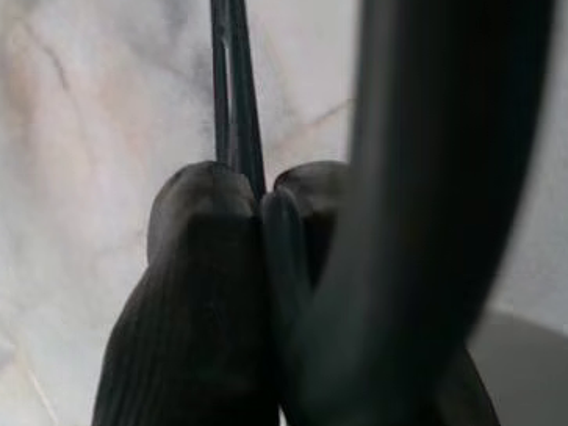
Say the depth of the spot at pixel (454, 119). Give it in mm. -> 86 mm, roughly.
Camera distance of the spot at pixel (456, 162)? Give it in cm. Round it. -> Approximately 8 cm.
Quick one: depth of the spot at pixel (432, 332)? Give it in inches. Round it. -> That's 3 in.
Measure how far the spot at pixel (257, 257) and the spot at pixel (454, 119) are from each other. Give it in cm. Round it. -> Somewhere around 3 cm.
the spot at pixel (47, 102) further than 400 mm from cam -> yep
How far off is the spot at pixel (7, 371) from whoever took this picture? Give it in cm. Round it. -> 63 cm or so.
